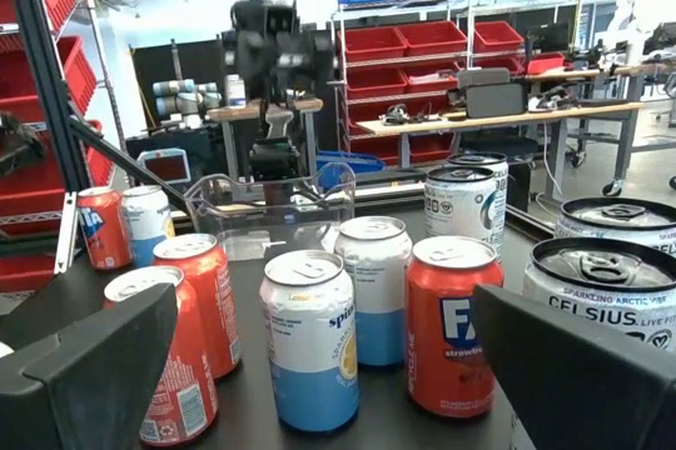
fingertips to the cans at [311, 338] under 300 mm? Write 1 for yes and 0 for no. 1
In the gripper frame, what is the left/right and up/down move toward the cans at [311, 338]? right 6 mm / down 104 mm
